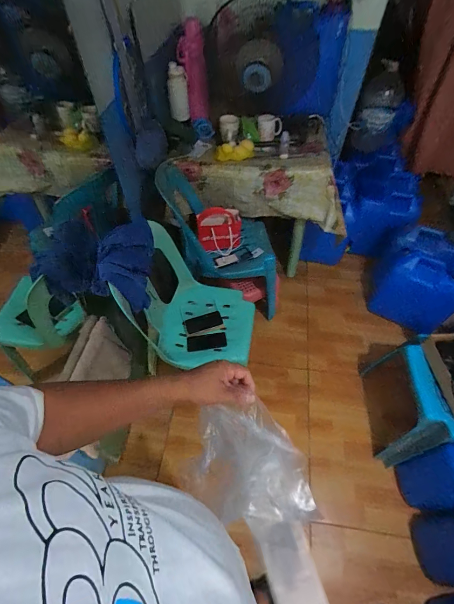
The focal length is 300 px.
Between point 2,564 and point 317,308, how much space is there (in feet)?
5.214

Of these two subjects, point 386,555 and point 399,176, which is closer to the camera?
point 386,555

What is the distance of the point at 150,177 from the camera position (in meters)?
1.233

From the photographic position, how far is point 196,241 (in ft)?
4.358

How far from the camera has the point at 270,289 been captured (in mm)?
1468

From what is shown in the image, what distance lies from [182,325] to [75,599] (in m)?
1.018

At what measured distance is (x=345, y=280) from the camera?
1.734 metres

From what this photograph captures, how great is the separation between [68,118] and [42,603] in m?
1.479

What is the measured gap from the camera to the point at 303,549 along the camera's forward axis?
0.571m

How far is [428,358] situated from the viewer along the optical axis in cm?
101.9

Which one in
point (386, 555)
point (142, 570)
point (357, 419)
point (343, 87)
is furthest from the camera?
point (343, 87)

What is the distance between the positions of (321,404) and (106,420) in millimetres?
1145

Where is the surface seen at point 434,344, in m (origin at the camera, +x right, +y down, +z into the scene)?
(0.700, 0.143, 1.024)

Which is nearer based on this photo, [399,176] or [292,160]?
[292,160]

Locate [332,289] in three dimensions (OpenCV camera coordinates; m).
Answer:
(0.595, -0.072, 1.712)

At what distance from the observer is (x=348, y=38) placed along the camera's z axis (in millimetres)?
1304

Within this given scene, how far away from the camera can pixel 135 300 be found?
95.6cm

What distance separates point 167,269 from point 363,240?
45.59 inches

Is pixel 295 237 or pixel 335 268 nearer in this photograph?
pixel 295 237

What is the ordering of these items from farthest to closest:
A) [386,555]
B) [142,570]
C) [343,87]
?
[343,87] > [386,555] > [142,570]

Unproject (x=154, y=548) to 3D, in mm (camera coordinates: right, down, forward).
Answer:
(-64, 218, 268)

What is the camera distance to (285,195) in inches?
50.91

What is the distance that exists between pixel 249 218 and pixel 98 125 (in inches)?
28.44
